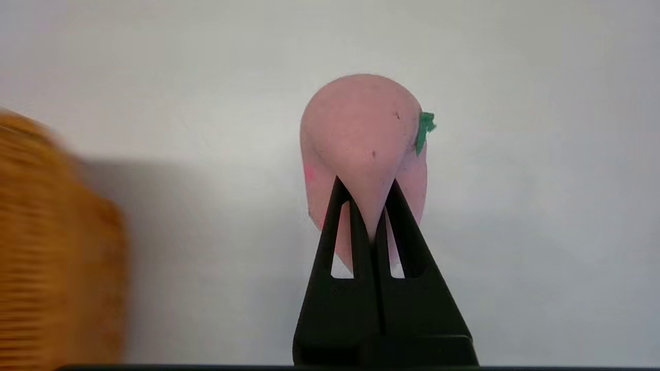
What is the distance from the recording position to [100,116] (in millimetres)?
250

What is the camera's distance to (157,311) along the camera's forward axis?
244 millimetres

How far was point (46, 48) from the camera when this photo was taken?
0.253m

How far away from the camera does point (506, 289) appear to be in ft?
0.788

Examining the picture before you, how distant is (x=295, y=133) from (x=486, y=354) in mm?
211

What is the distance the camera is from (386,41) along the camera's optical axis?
24.8 centimetres

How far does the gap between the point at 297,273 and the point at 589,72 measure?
0.856ft

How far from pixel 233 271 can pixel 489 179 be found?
19.9 centimetres

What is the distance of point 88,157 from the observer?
0.250 m

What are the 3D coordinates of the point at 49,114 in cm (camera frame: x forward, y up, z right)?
(25.1, 5.4, -21.4)

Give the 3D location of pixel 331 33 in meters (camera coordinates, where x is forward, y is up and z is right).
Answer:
(0.249, 0.114, 0.001)

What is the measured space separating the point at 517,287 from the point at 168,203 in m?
0.264

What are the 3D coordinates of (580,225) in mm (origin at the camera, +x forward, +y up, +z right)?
(241, -29, 182)

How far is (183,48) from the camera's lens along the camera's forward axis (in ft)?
0.823

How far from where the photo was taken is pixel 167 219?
0.809 ft

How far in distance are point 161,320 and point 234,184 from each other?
0.374 ft

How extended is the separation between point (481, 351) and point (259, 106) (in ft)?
0.789

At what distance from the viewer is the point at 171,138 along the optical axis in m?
0.249
